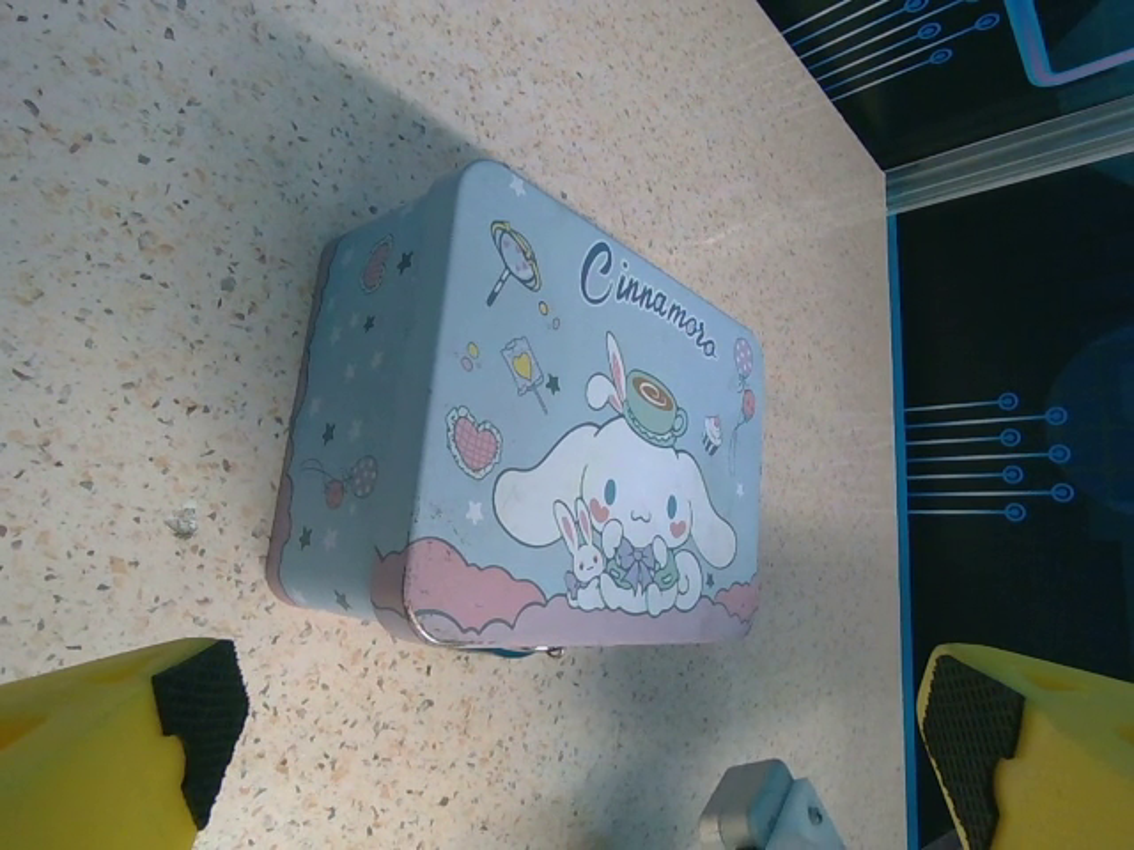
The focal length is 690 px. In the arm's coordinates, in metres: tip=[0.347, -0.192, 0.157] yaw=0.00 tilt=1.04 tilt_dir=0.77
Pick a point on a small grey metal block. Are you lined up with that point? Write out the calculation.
Small grey metal block: at (766, 815)
Spot straight below the gripper: (163, 606)
Error right in the image ≈ 0.165 m
Error up in the image ≈ -0.074 m
Image right, in the arm's axes = (cos(yaw), sin(yaw)) = (cos(0.00), sin(0.00)) = (1.000, 0.000)
Image up, in the arm's axes = (-sin(yaw), cos(yaw)) = (0.000, 1.000)
Move = error right · image right + error up · image up = 0.165 · (1.000, 0.000) + (-0.074) · (0.000, 1.000) = (0.165, -0.074) m
New position = tip + move = (0.347, -0.192) + (0.165, -0.074) = (0.512, -0.266) m
Length of the move = √(0.165² + (-0.074)²) = 0.181 m
Lined up (within 0.02 m)? 0.181 ≥ 0.02, so no
